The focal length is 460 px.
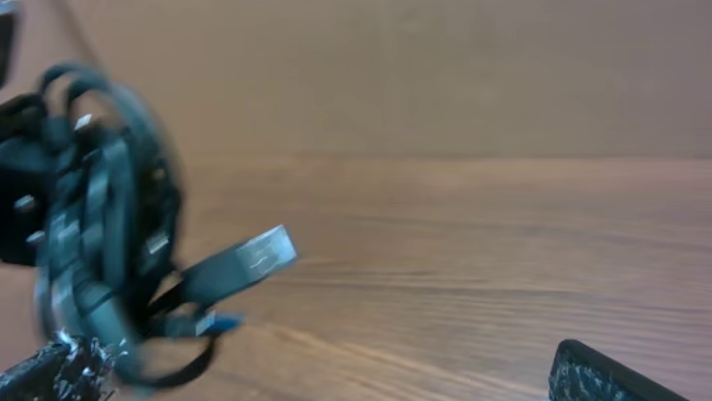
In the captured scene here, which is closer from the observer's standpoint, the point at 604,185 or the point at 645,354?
the point at 645,354

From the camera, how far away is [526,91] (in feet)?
2.115

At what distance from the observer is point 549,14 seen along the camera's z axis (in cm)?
57.6

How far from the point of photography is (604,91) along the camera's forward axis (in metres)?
0.603

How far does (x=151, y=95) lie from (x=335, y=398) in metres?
0.786

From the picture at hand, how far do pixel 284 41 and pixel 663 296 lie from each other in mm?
628

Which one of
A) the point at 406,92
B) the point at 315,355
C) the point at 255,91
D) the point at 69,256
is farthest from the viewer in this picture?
the point at 255,91

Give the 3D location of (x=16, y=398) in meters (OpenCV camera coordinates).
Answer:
(-0.051, 0.030, 0.065)

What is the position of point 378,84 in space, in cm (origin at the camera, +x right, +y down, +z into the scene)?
(3.5, -18.7, 73.1)

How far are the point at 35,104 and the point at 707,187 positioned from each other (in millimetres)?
680

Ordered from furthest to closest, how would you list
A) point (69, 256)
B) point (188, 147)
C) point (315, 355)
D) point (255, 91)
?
point (188, 147) > point (255, 91) > point (315, 355) > point (69, 256)

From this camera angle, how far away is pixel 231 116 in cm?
90.0

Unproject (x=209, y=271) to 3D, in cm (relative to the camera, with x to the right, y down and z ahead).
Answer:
(-4.7, 2.3, 14.4)

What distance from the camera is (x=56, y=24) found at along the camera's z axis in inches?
35.53

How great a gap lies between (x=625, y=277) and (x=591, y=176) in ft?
0.599

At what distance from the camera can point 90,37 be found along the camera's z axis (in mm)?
926

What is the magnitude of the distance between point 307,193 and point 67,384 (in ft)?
2.270

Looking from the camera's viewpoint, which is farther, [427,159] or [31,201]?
[427,159]

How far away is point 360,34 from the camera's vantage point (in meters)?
0.692

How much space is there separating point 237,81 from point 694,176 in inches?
28.44

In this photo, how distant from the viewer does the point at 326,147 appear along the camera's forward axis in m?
0.852

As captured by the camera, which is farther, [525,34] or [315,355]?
[525,34]

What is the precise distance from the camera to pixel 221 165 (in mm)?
933
